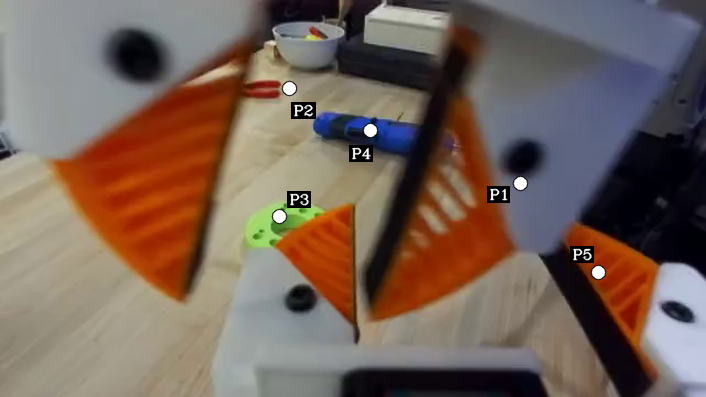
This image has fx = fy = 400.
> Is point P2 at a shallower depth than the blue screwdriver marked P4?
nope
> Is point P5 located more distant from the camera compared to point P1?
yep
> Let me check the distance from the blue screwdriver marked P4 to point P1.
470 mm
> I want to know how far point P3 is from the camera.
421 mm
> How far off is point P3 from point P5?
302 mm
